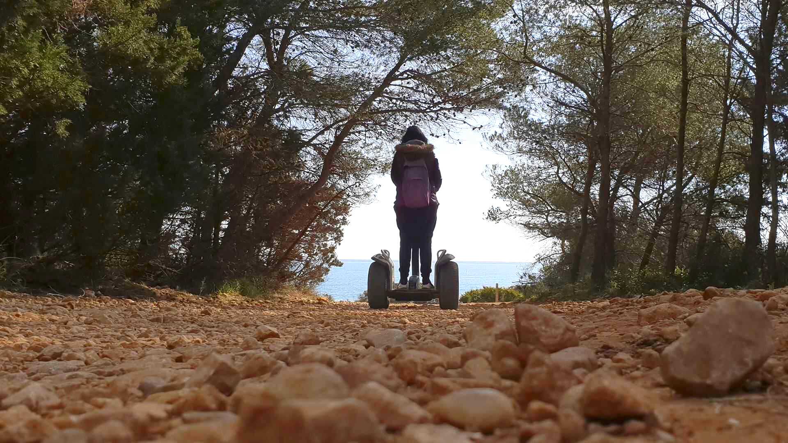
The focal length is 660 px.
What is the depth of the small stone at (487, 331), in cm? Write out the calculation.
Opposite edges: (464, 331), (515, 331)
Real size ~ 19.3 cm
Size in pixels = 515 - 464 = 51 px
Depth = focal length * real size / size in pixels = 660 * 19.3 / 51 = 249.8 cm
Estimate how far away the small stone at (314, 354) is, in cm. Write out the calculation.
Opposite edges: (288, 353), (336, 357)
Real size ~ 15.3 cm
Size in pixels = sqrt((336 - 288)**2 + (357 - 353)**2) = 48 px
Depth = focal length * real size / size in pixels = 660 * 15.3 / 48 = 210.4 cm
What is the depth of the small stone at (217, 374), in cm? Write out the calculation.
Opposite edges: (196, 368), (241, 378)
Real size ~ 13.6 cm
Size in pixels = sqrt((241 - 196)**2 + (378 - 368)**2) = 46 px
Depth = focal length * real size / size in pixels = 660 * 13.6 / 46 = 195.1 cm
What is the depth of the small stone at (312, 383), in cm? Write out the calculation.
Opposite edges: (265, 385), (346, 383)
Real size ~ 16.6 cm
Size in pixels = sqrt((346 - 265)**2 + (385 - 383)**2) = 81 px
Depth = focal length * real size / size in pixels = 660 * 16.6 / 81 = 135.3 cm
